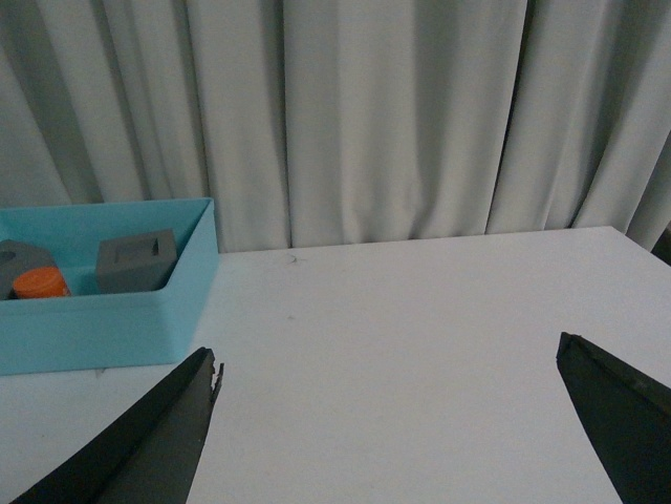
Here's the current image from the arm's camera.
What is the depth gap between the gripper fingertips and the box near x=89, y=330, along the approach direction only? -> 9.8 inches.
Operator question: is the box near x=89, y=330 on the right of the gripper? Write 1 for yes and 0 for no. -> 0
